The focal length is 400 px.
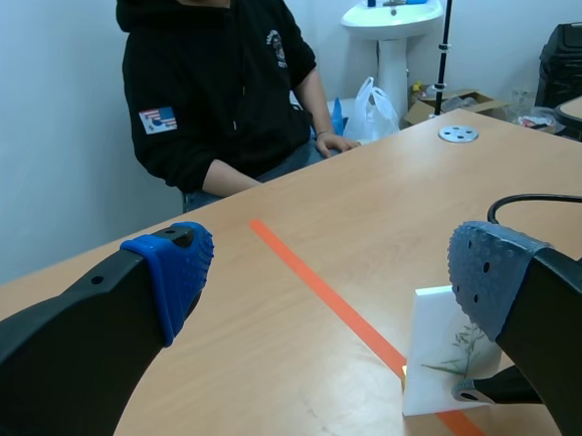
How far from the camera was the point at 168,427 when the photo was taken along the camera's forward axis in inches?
14.18

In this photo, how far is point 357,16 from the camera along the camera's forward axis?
2.36 m

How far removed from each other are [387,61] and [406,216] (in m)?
2.16

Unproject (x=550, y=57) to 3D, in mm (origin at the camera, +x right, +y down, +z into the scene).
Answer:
(1510, -936, 2248)

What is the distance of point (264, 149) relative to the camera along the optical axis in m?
1.02

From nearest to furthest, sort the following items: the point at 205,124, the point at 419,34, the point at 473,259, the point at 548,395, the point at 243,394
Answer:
the point at 548,395 → the point at 473,259 → the point at 243,394 → the point at 205,124 → the point at 419,34

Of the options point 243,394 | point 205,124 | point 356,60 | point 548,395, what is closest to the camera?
point 548,395

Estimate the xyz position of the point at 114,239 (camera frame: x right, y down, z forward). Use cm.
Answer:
(-47.9, 5.9, 107.7)

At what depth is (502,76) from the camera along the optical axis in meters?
2.55

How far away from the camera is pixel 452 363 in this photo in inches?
12.09

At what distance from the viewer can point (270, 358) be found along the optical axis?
0.41 metres

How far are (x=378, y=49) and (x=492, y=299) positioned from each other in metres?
2.67

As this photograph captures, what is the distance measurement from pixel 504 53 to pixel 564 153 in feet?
7.18

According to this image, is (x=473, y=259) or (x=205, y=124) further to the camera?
(x=205, y=124)

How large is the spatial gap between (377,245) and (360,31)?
2117 millimetres

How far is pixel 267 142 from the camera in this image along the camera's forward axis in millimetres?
1009

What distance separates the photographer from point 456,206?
1.947 feet

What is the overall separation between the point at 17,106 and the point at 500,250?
0.97 meters

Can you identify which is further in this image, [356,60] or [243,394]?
[356,60]

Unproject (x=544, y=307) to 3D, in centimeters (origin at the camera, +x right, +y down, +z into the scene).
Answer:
(5.8, 2.1, 8.9)

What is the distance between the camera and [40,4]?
0.79 meters

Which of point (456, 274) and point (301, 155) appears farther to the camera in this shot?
point (301, 155)

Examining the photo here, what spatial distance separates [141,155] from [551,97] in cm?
248.8
